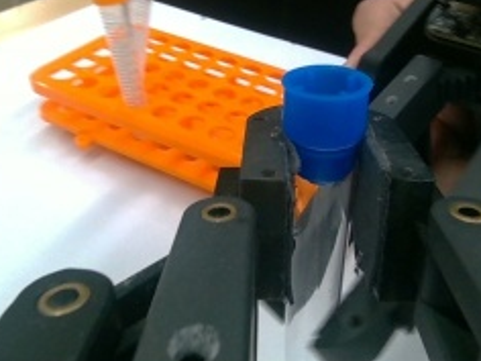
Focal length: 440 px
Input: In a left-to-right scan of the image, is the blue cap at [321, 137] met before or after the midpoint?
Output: after
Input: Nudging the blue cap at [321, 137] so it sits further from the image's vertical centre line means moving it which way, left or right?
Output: right
